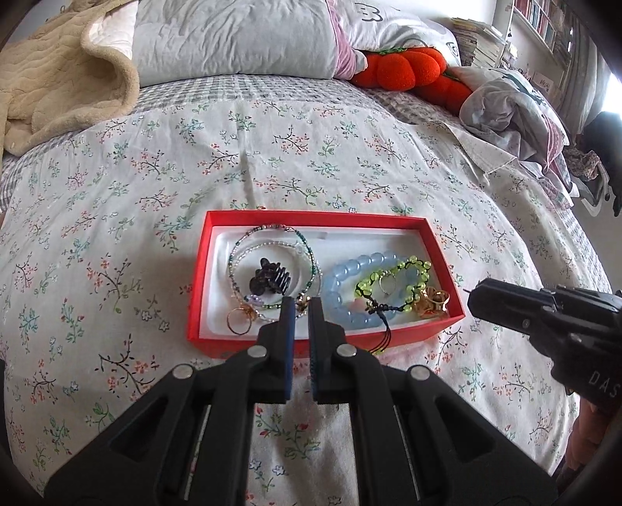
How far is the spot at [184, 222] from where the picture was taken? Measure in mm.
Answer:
approx. 215mm
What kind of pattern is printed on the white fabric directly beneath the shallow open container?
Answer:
Small floral sprigs
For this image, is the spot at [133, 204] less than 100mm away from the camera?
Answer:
no
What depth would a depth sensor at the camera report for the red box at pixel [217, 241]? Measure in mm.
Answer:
approx. 161mm
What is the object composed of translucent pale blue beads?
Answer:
A beaded bracelet
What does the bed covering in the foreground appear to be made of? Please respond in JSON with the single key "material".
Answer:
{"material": "fabric"}
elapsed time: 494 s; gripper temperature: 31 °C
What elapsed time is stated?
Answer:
494 s
